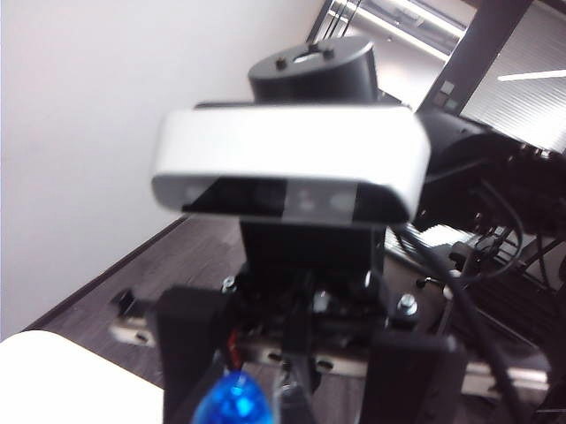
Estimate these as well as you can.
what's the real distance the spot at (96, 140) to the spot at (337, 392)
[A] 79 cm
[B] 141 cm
[B]
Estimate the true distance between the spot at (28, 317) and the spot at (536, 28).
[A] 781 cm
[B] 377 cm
[B]
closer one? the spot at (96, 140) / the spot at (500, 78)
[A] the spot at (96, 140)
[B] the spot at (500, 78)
[A]
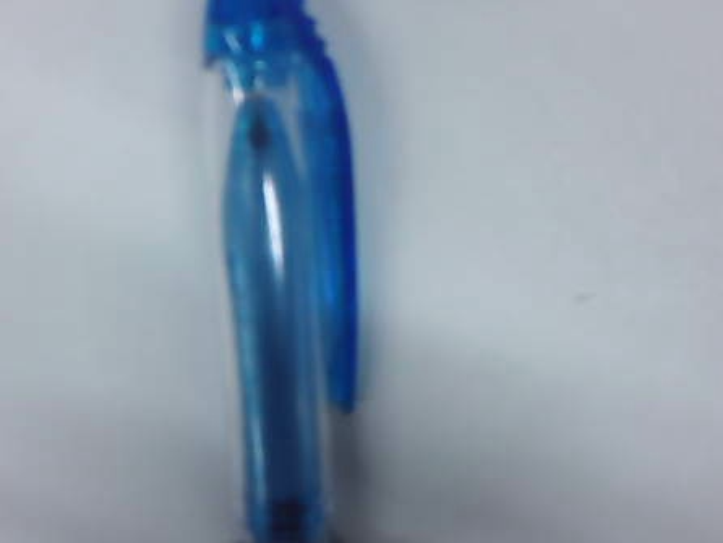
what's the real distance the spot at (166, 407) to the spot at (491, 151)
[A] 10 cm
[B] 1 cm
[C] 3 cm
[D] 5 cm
[D]
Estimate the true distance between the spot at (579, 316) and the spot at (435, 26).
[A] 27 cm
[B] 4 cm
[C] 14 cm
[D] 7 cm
[B]
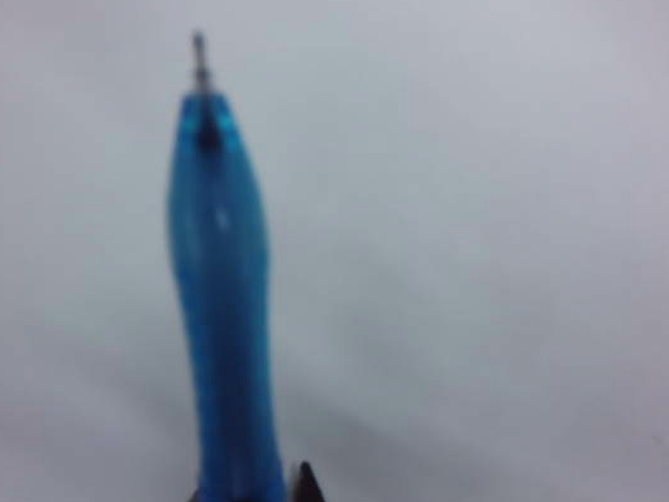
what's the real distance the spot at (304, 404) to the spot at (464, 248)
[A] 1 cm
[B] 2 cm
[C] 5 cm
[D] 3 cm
[C]
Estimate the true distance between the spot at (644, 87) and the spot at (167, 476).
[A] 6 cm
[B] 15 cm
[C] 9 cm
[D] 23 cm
[B]
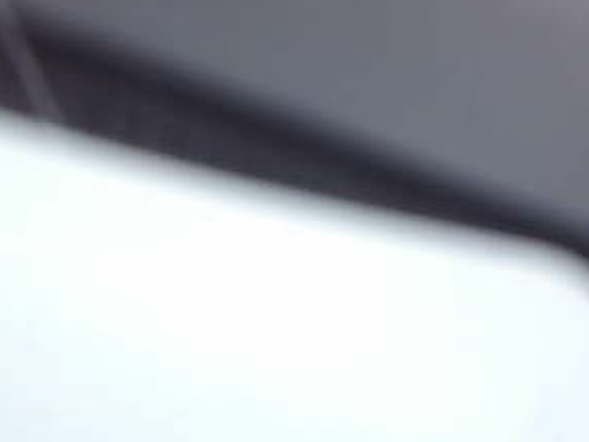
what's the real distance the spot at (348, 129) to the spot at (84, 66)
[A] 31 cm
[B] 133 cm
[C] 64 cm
[A]
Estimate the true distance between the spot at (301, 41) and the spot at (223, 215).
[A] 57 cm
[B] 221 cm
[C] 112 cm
[A]
